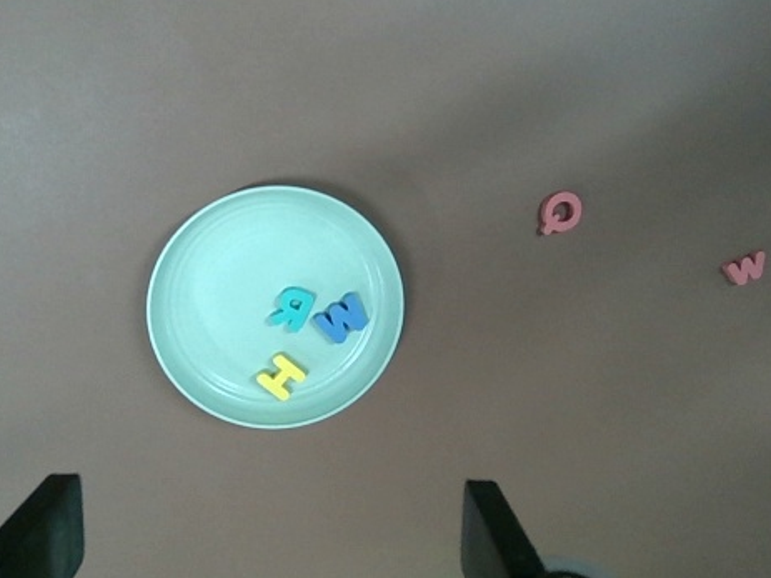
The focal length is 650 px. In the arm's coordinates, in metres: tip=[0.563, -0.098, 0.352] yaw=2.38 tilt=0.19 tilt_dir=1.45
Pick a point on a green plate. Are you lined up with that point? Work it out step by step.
Green plate: pixel (263, 240)
Where the gripper would land: (250, 243)
Gap right in the image ≈ 0.010 m
Gap up in the image ≈ 0.001 m
Image right, in the arm's axes = (cos(yaw), sin(yaw)) = (cos(2.38), sin(2.38)) = (-0.724, 0.690)
Image up, in the arm's axes = (-sin(yaw), cos(yaw)) = (-0.690, -0.724)
Move = gap right × image right + gap up × image up = 0.010 × (-0.724, 0.690) + 0.001 × (-0.690, -0.724) = (-0.008, 0.006) m
Goal = tip + move = (0.563, -0.098) + (-0.008, 0.006) = (0.555, -0.092) m
Length of the move = √((-0.008)² + 0.006²) = 0.010 m
Lined up (within 0.02 m)? 0.010 < 0.02, so yes
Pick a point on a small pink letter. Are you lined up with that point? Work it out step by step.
Small pink letter: pixel (560, 212)
Where the gripper would land: (250, 243)
Gap right in the image ≈ 0.256 m
Gap up in the image ≈ 0.015 m
Image right, in the arm's axes = (cos(yaw), sin(yaw)) = (cos(2.38), sin(2.38)) = (-0.724, 0.690)
Image up, in the arm's axes = (-sin(yaw), cos(yaw)) = (-0.690, -0.724)
Move = gap right × image right + gap up × image up = 0.256 × (-0.724, 0.690) + 0.015 × (-0.690, -0.724) = (-0.196, 0.166) m
Goal = tip + move = (0.563, -0.098) + (-0.196, 0.166) = (0.367, 0.068) m
Length of the move = √((-0.196)² + 0.166²) = 0.257 m
Lined up (within 0.02 m)? 0.257 ≥ 0.02, so no
